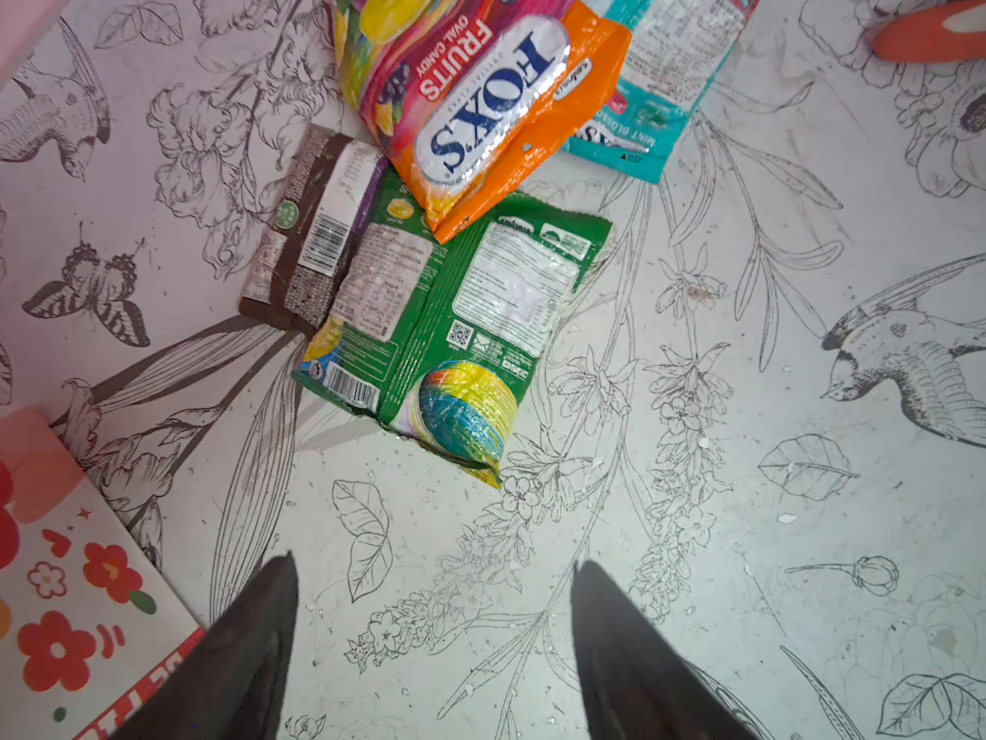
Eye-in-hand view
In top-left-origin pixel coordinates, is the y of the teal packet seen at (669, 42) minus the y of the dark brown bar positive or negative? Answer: negative
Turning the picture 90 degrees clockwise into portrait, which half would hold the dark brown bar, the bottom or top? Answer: top
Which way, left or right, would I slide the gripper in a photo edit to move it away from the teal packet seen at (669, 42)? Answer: left
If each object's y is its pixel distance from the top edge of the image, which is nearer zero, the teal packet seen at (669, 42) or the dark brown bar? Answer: the teal packet
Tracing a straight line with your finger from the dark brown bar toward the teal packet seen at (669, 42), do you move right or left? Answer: right
